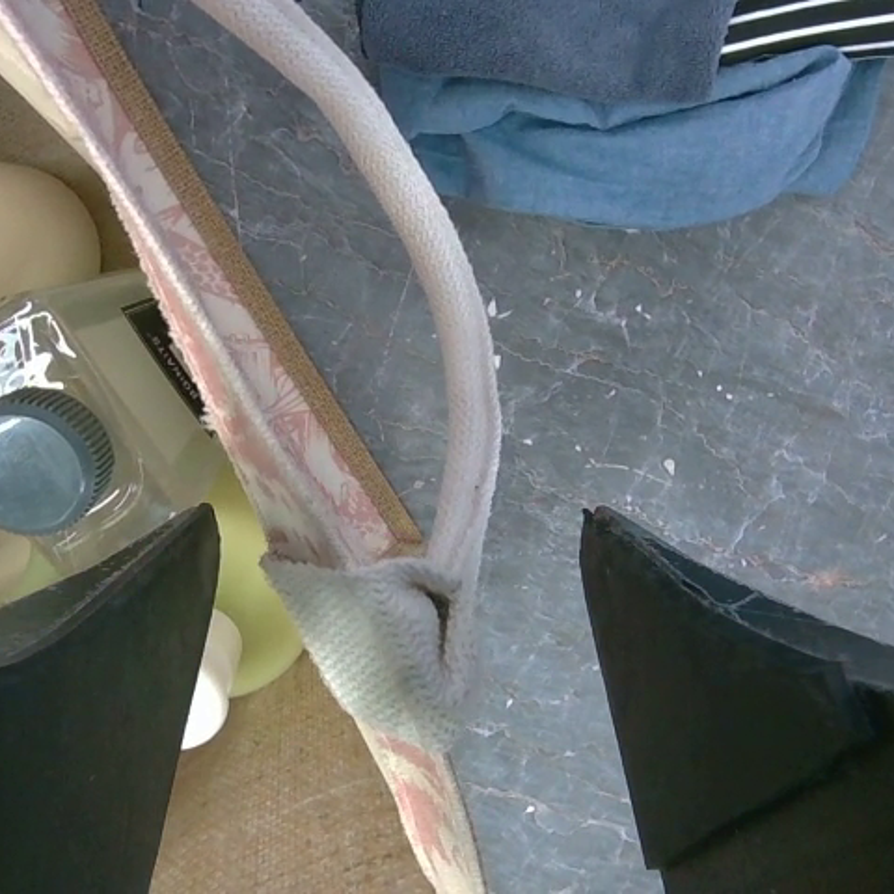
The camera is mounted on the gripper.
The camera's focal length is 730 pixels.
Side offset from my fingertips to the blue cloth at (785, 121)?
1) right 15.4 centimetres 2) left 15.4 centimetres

1

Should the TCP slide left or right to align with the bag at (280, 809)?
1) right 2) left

2

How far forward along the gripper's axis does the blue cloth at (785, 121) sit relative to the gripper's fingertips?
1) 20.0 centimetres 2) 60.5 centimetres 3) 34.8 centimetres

1

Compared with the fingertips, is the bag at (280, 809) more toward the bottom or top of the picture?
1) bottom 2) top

1

